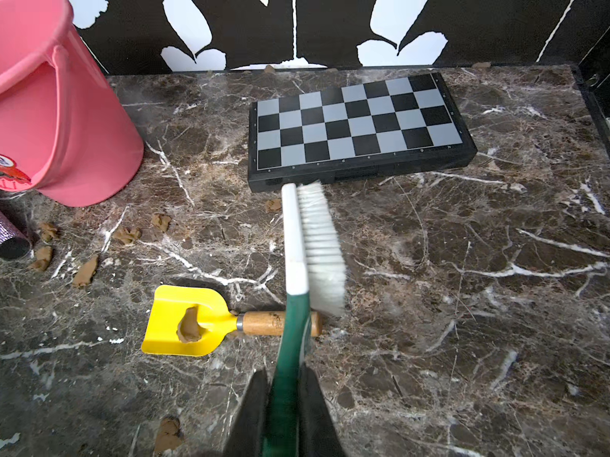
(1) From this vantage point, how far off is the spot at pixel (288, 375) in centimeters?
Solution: 8.6 cm
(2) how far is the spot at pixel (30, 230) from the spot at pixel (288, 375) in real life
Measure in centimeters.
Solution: 49.0 cm
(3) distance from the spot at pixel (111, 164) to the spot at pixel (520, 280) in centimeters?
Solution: 51.6 cm
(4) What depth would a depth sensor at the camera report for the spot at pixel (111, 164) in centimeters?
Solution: 33.6 cm
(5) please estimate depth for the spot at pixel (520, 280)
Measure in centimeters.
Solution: 29.2 cm
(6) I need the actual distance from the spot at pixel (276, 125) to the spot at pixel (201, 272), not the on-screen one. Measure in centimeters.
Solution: 21.9 cm
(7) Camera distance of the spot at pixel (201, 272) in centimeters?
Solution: 30.9 cm
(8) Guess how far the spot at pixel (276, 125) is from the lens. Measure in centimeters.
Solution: 37.2 cm
